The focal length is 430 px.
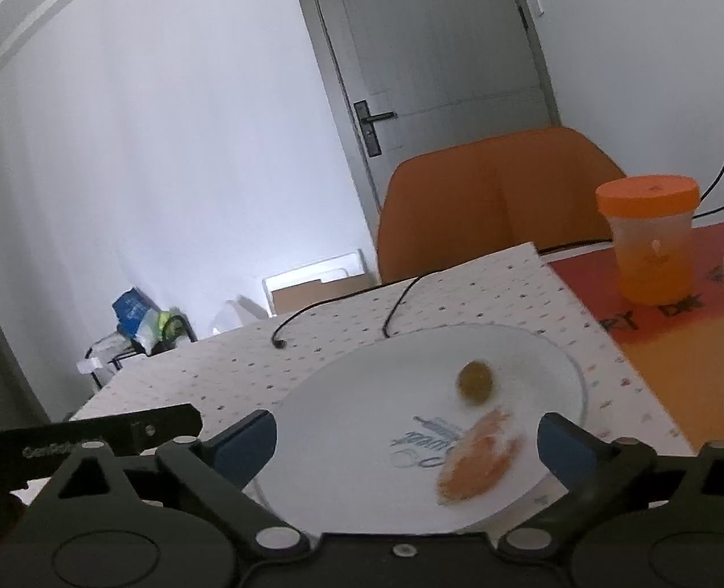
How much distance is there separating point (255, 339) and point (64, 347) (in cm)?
239.8

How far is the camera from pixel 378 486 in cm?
23.9

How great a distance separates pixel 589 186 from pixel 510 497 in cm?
64.9

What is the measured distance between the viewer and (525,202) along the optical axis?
722mm

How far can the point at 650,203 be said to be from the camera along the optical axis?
28.8 cm

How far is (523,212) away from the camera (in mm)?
725

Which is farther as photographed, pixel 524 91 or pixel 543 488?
pixel 524 91

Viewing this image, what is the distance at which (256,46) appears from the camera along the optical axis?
1576 millimetres

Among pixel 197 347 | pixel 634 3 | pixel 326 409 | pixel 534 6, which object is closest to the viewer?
pixel 326 409

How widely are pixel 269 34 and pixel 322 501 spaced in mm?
1843

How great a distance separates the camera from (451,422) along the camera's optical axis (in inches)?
10.85

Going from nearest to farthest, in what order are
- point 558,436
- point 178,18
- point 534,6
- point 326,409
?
point 558,436, point 326,409, point 534,6, point 178,18

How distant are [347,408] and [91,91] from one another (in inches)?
88.98

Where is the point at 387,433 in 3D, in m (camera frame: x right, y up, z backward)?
(0.017, -0.097, -0.286)

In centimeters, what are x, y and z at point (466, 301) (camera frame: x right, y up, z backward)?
(11.5, -0.8, -46.3)

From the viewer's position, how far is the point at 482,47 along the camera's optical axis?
1.473m

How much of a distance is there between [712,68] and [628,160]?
1.779 ft

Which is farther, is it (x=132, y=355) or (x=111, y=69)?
(x=132, y=355)

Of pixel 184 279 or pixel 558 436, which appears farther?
pixel 184 279

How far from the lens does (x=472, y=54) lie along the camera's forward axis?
1.490 metres

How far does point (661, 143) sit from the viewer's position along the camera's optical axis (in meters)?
0.852

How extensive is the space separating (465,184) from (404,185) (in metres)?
0.109

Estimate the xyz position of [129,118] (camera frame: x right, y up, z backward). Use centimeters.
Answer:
(-114.1, 84.7, -172.5)
